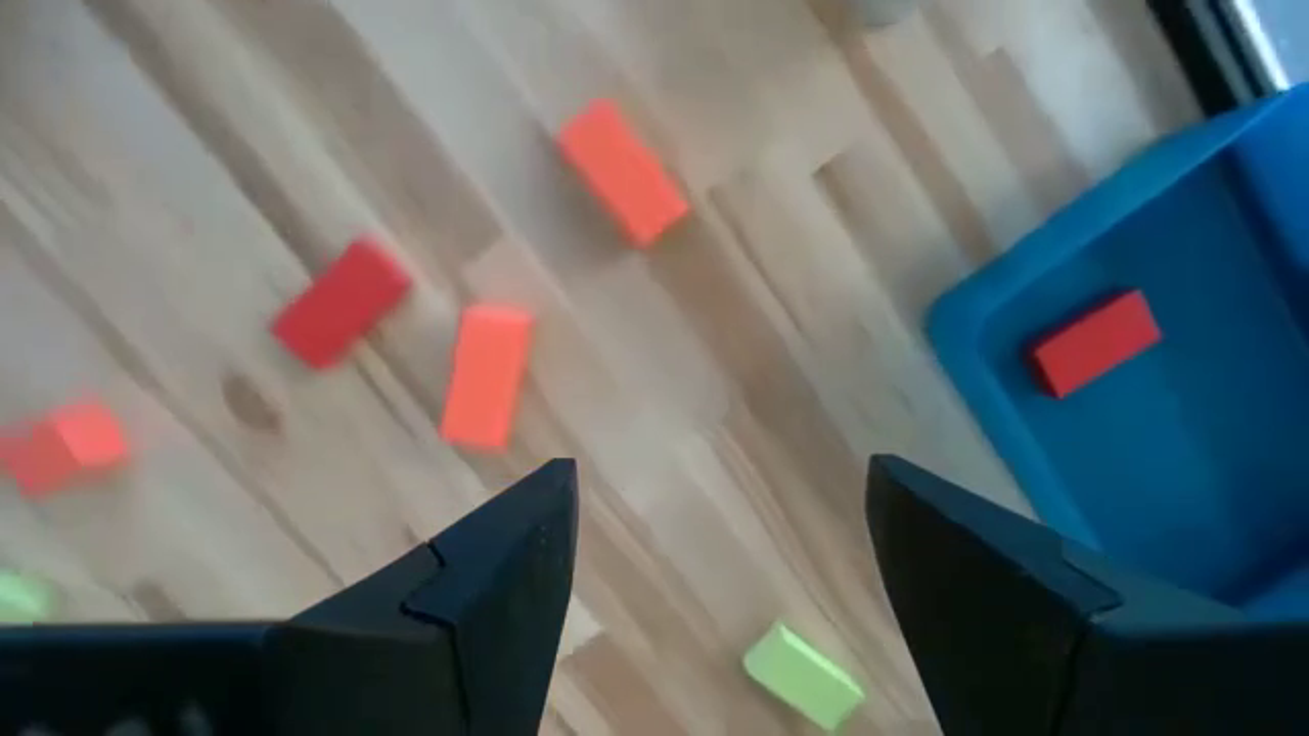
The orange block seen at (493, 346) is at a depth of 30 centimetres.
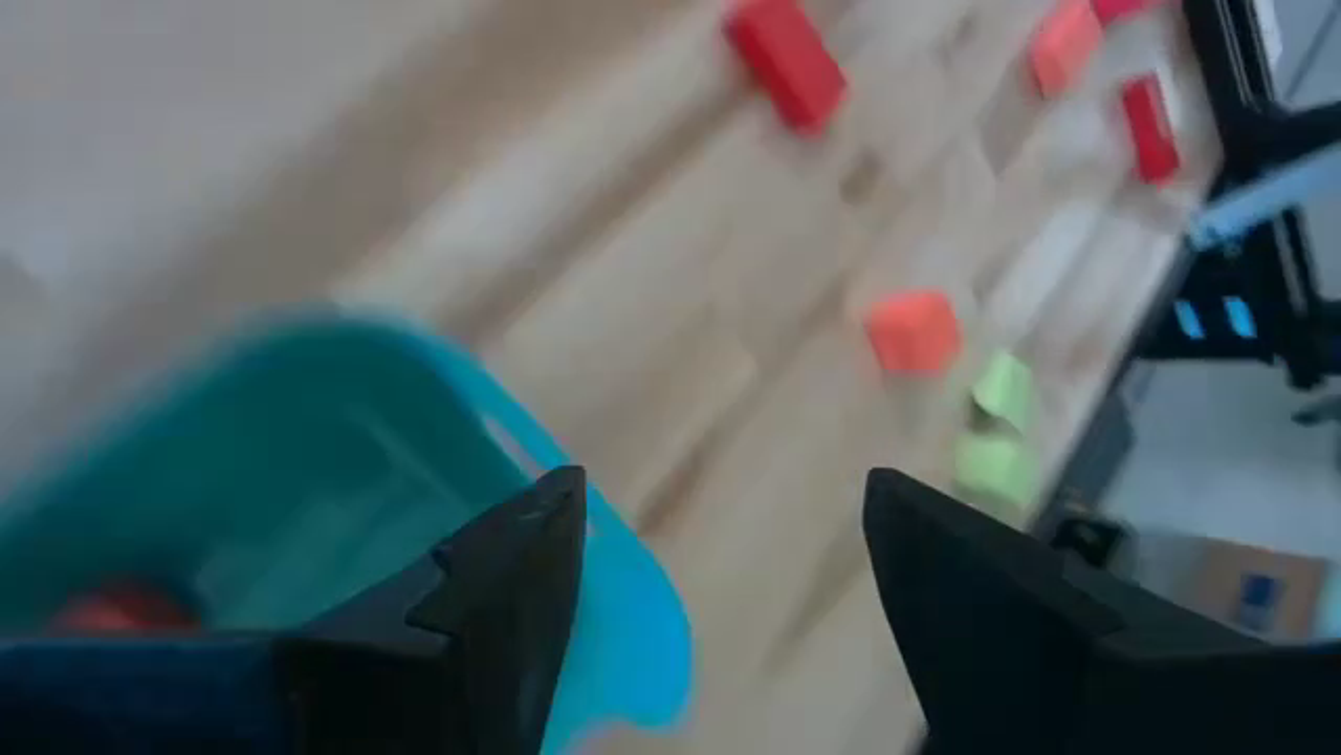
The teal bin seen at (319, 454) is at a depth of 20 centimetres.
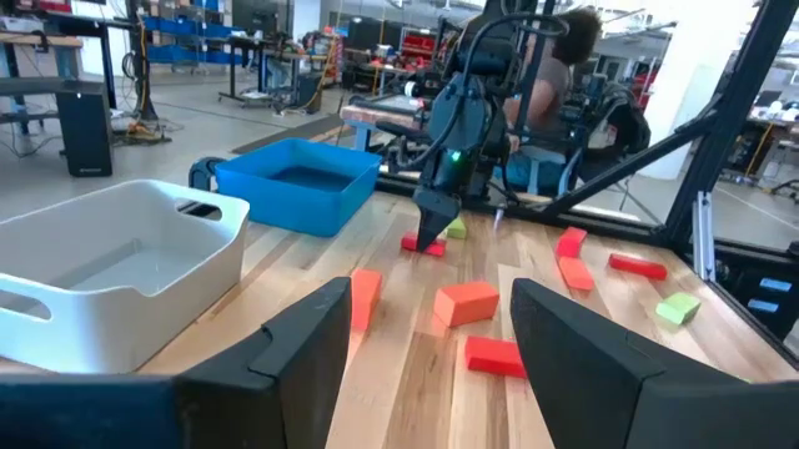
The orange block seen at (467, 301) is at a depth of 40 centimetres.
